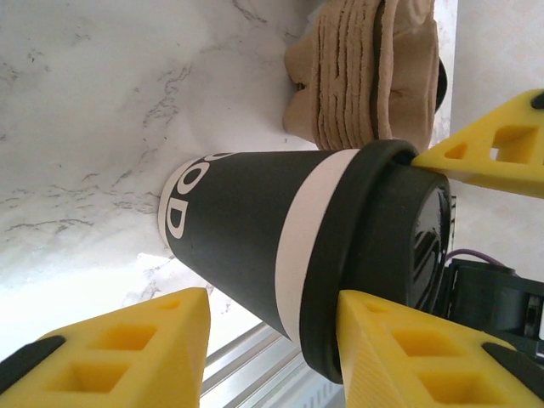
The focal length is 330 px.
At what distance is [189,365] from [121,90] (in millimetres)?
128

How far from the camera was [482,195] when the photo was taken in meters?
0.597

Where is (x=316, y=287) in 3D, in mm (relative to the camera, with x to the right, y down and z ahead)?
(13, 23, 90)

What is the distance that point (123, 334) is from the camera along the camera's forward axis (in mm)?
71

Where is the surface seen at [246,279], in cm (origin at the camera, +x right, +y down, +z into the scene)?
(-0.8, 2.6, 11.4)

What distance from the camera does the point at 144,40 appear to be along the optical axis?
0.518ft

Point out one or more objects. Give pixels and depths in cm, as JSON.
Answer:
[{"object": "takeout coffee", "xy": [247, 221], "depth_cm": 11.5}]

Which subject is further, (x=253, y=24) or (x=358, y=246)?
(x=253, y=24)

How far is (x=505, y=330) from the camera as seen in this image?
293 mm

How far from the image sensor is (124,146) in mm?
157

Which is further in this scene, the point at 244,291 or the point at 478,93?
the point at 478,93

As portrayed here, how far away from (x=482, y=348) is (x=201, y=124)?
0.540ft

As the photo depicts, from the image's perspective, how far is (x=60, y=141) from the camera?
137mm

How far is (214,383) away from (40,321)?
4.79 inches

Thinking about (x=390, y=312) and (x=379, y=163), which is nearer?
(x=390, y=312)

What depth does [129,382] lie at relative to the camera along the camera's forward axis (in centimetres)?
5.2

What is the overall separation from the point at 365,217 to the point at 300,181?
25 millimetres

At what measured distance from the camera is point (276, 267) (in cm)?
10.1
